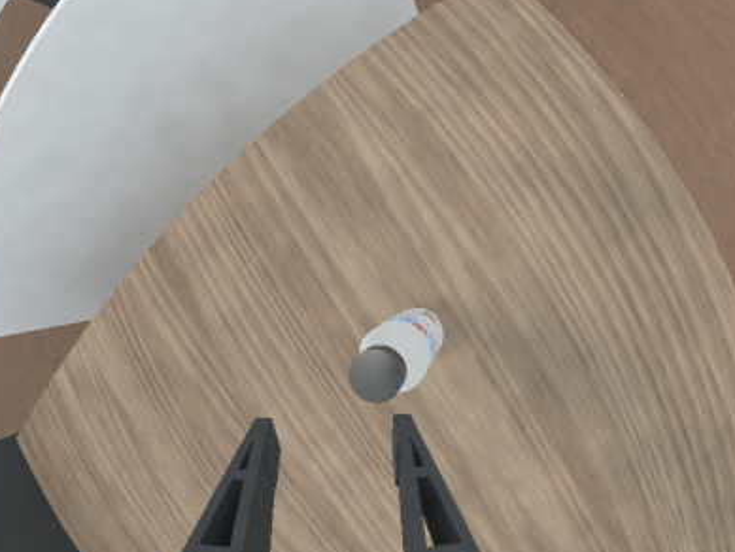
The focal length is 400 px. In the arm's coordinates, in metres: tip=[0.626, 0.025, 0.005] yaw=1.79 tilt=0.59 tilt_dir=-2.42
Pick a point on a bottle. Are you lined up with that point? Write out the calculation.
Bottle: at (386, 365)
Spot straight below the gripper: (392, 369)
Error right in the image ≈ -0.003 m
Error up in the image ≈ 0.002 m
Image right, in the arm's axes = (cos(yaw), sin(yaw)) = (cos(1.79), sin(1.79)) = (-0.217, 0.976)
Image up, in the arm's axes = (-sin(yaw), cos(yaw)) = (-0.976, -0.217)
Move = error right · image right + error up · image up = -0.003 · (-0.217, 0.976) + 0.002 · (-0.976, -0.217) = (-0.001, -0.003) m
New position = tip + move = (0.626, 0.025) + (-0.001, -0.003) = (0.625, 0.022) m
Length of the move = √((-0.001)² + (-0.003)²) = 0.003 m
Lined up (within 0.02 m)? 0.003 < 0.02, so yes
